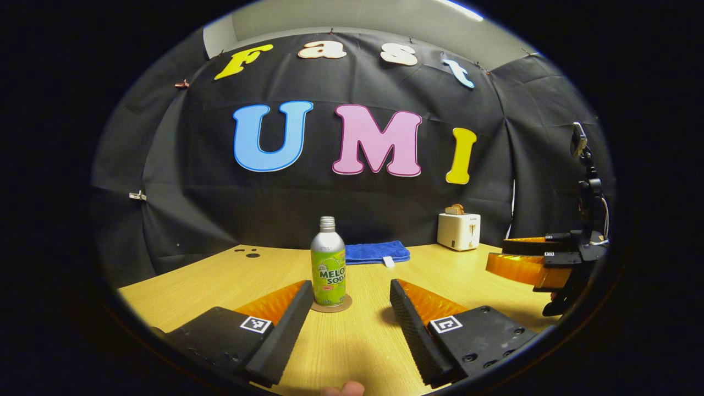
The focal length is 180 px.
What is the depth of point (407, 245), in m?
0.69
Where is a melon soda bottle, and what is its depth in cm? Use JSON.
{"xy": [328, 262], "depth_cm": 26.3}
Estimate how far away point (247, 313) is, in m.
0.07
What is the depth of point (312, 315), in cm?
23.5
